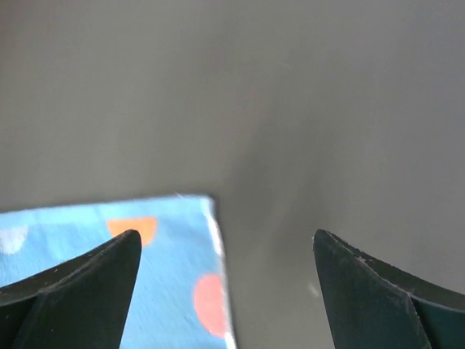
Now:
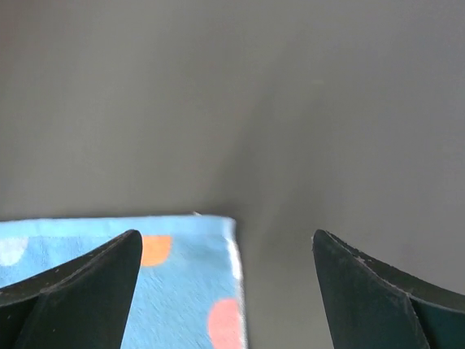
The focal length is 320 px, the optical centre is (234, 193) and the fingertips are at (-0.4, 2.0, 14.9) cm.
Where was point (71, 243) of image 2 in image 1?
[67, 229]
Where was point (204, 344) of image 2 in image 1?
[191, 319]
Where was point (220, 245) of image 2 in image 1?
[201, 223]
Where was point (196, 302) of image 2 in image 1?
[182, 279]
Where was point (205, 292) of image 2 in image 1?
[190, 269]
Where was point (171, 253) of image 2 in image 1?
[156, 233]
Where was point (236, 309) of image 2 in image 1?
[219, 284]
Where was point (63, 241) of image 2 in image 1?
[59, 228]
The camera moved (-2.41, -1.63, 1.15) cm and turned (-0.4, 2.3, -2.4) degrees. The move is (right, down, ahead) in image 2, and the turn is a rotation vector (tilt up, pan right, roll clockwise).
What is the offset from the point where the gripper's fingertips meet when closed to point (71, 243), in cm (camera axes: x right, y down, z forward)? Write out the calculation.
Match in image 1: (67, 229)
Lens distortion: small
Corrected for the turn = (67, 229) rotated by (0.4, -2.3, 2.4) degrees = (49, 220)
Shift in y = 220 - 243 = -23 px
Pixels from centre = 220 - 193 = 27 px
Depth = (focal length * move down - pixels from centre * move ahead) / shift = (320 * (-1.63) - 27 * 1.15) / (-23) = (-521.6 - 31.05) / (-23) = -552.65 / (-23) = 24.0 cm
Right of the camera ~ -12.4 cm
Down from the camera ~ 3.8 cm
From the fingertips = (right, down, depth) - fingertips = (-12.4, 3.8, 24.0) - (-0.4, 2.0, 14.9) = (-12.0, 1.8, 9.1) cm
Between the fingers? no
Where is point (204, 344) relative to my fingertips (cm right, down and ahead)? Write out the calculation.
Match in image 1: (191, 319)
Lens distortion: small
Corrected for the turn = (191, 319) rotated by (0.4, -2.3, 2.4) degrees = (173, 315)
Shift in x = 173 - 204 = -31 px
Pixels from centre = 173 - 234 = -61 px
Depth = (focal length * move right - pixels from centre * move ahead) / shift = (320 * (-2.41) - (-61) * 1.15) / (-31) = (-771.2 - (-70.15)) / (-31) = -701.05 / (-31) = 22.6 cm
Right of the camera = (x - centre x) * depth / focal length = (204 - 234) * 22.6 / 320 = -2.1 cm
Down from the camera = (y - centre y) * depth / focal length = (344 - 193) * 22.6 / 320 = 10.7 cm
From the fingertips = (right, down, depth) - fingertips = (-2.1, 10.7, 22.6) - (-0.4, 2.0, 14.9) = (-1.7, 8.7, 7.7) cm
Between the fingers? no
